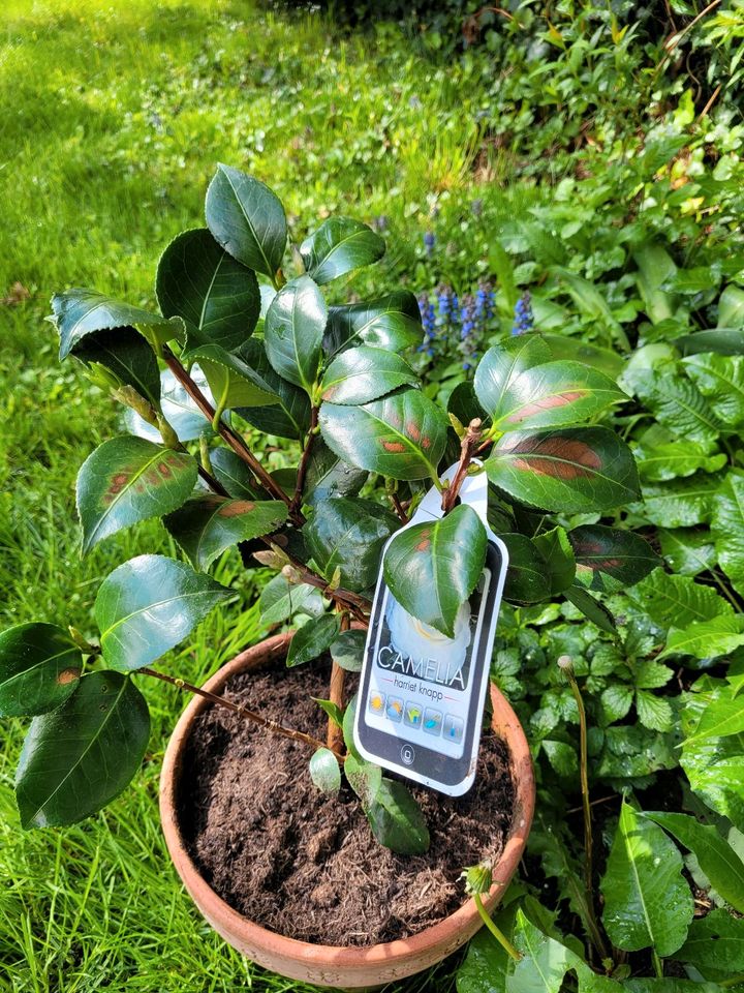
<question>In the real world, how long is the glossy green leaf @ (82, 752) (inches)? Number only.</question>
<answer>3.4</answer>
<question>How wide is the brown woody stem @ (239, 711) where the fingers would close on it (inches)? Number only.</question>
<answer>0.2</answer>
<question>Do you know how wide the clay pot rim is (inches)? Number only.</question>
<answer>8.4</answer>
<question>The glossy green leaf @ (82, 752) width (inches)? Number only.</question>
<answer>2.1</answer>
